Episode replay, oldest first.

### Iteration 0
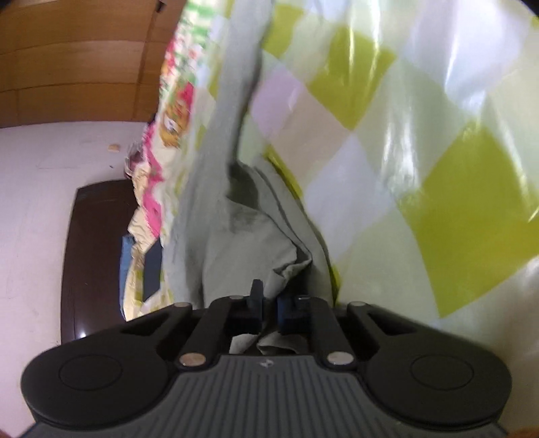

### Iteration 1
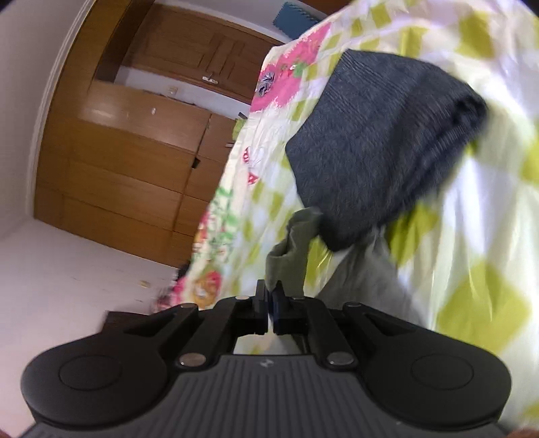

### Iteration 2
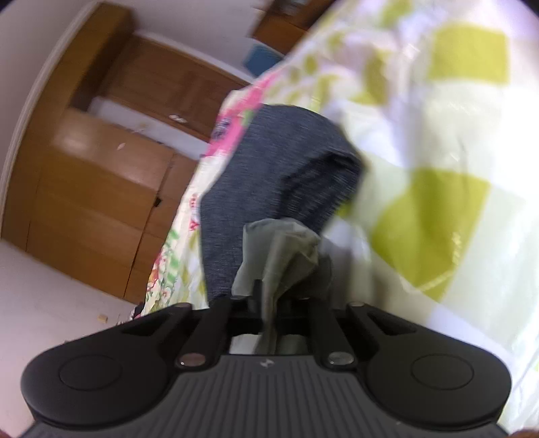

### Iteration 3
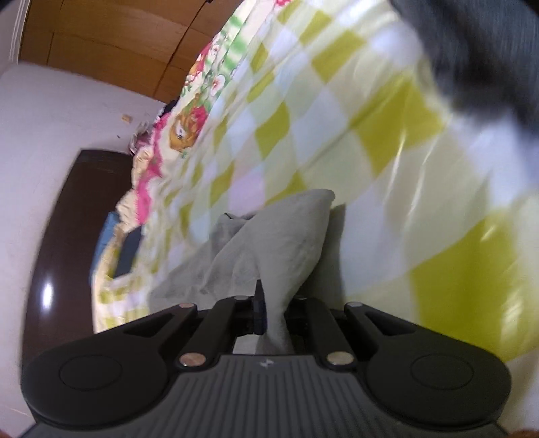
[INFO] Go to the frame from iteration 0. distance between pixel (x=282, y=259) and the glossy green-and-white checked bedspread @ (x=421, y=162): 0.09 meters.
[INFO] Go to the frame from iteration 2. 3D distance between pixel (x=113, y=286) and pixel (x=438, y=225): 2.88 meters.

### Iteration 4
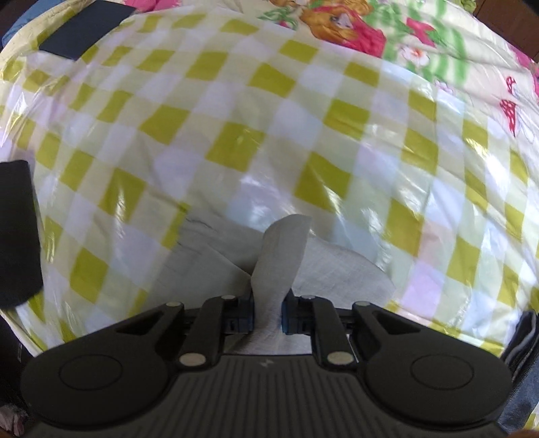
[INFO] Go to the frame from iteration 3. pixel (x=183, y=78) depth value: 1.97 meters.
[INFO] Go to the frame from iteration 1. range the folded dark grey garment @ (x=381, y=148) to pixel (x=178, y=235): 2.53 meters.
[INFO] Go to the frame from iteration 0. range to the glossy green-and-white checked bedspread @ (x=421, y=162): 0.08 meters.
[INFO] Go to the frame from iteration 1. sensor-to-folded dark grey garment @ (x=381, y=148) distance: 0.21 meters.
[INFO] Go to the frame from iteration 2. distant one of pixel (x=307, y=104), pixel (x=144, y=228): Pixel (x=144, y=228).
